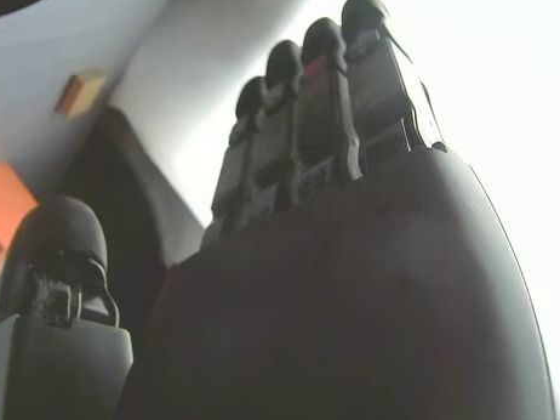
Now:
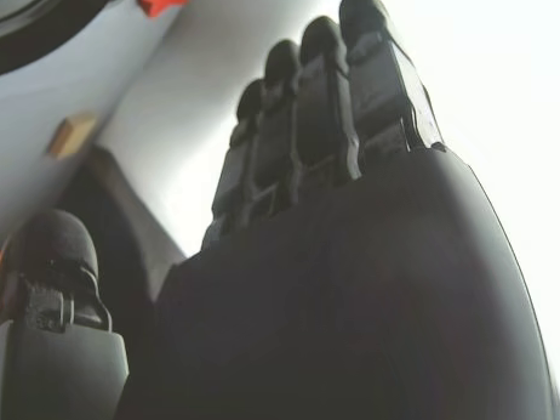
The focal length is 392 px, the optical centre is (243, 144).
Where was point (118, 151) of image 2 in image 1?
[130, 112]
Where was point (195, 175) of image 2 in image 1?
[208, 137]
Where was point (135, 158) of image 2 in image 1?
[148, 120]
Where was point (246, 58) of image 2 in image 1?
[263, 14]
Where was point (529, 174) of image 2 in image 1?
out of view
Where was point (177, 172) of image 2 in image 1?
[189, 135]
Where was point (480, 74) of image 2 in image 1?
[523, 30]
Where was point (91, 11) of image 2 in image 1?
out of view
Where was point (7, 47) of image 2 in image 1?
out of view
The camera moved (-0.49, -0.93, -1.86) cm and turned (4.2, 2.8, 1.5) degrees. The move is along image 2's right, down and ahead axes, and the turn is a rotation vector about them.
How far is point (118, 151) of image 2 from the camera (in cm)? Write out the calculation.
In image 1: (130, 112)
Lens distortion: small
With the camera's turn undone = (130, 112) rotated by (-4.2, -2.8, -1.5) degrees = (109, 144)
Shift in x = 109 - 118 = -9 px, too small to triangulate
Estimated depth ~ 45.8 cm
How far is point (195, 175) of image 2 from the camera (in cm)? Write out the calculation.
In image 1: (208, 137)
Lens distortion: small
With the camera's turn undone = (208, 137) rotated by (-4.2, -2.8, -1.5) degrees = (189, 167)
Shift in y = 167 - 175 = -8 px, too small to triangulate
Estimated depth ~ 43.1 cm
